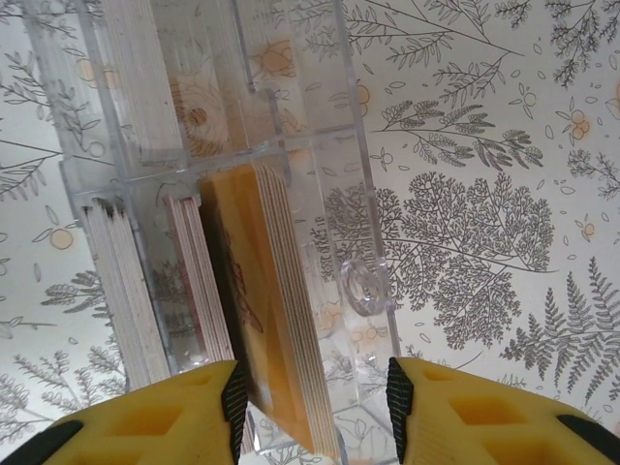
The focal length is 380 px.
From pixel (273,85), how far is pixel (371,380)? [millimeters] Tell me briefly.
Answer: 169 millimetres
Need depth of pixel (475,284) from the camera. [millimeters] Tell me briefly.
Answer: Depth: 227 millimetres.
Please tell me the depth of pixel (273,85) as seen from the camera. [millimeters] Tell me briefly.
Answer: Its depth is about 188 millimetres.
